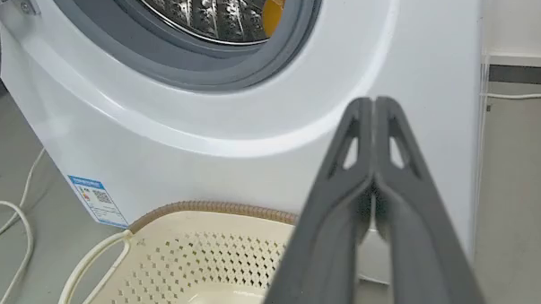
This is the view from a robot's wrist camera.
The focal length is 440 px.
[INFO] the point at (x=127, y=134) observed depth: 0.61 m.
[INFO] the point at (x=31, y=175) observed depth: 1.04 m.
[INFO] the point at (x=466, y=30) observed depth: 0.31 m.
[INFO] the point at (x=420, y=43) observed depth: 0.33 m.
